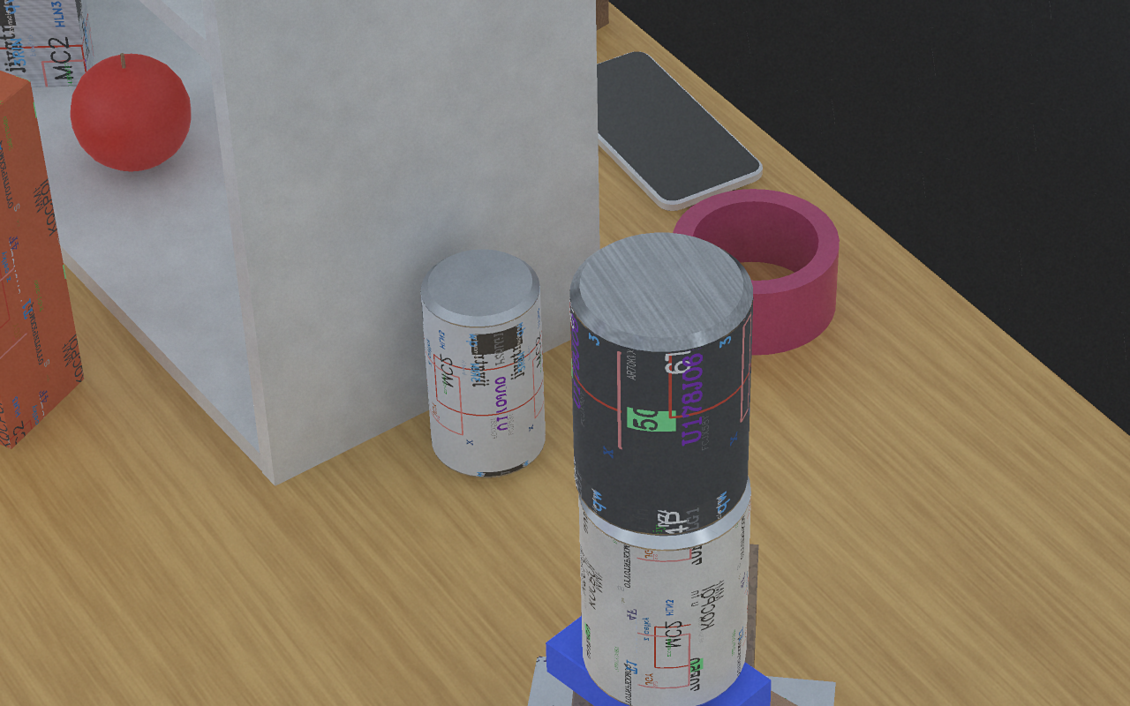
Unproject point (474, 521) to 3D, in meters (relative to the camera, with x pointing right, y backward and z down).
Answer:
(-0.051, -1.572, 0.095)

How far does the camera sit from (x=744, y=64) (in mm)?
2389

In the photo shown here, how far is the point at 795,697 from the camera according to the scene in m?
1.422

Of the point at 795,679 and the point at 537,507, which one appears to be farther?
the point at 537,507

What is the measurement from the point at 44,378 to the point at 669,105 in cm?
47.0

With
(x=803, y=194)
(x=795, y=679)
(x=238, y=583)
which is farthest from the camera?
(x=803, y=194)

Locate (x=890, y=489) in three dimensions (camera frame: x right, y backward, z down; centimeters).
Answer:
(18.5, -158.4, 7.8)

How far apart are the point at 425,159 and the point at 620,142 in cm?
31.6

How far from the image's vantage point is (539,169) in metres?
1.589

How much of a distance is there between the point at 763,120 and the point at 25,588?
1032 millimetres

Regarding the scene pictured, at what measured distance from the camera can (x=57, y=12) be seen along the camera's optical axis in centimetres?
183.3

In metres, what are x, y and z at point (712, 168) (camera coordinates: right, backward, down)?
(0.096, -1.800, -0.119)

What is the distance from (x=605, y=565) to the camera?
1.189 metres

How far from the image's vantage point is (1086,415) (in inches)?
64.08

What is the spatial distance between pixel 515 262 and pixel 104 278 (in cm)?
30.6

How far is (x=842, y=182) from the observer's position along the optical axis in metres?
2.324

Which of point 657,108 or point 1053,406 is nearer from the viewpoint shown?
point 1053,406

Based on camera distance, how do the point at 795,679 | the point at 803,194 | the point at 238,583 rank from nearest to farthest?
the point at 795,679, the point at 238,583, the point at 803,194

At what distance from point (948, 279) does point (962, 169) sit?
0.374 ft

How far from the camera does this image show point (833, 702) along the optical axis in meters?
1.419

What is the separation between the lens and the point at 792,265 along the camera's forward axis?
5.673 ft

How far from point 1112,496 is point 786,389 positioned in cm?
20.2
